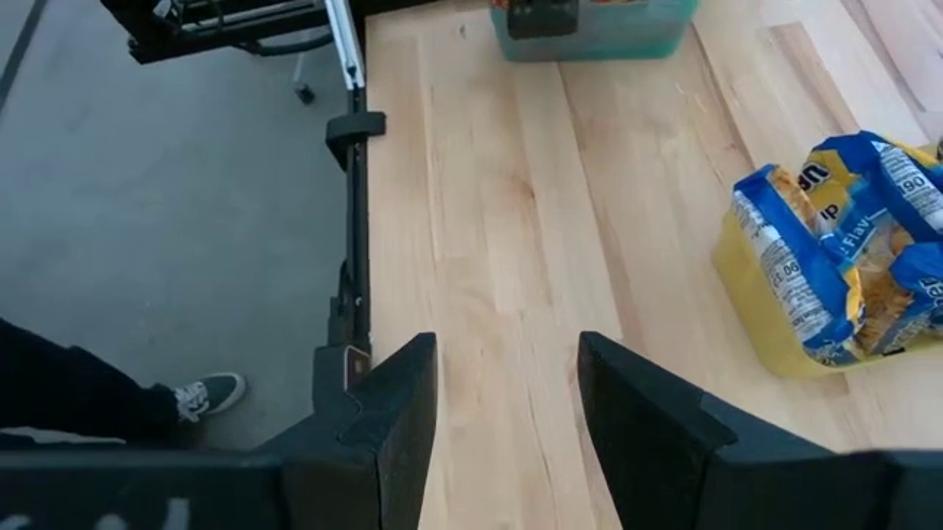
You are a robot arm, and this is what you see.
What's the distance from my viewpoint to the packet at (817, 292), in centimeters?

25.2 cm

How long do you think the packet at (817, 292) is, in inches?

4.7 in

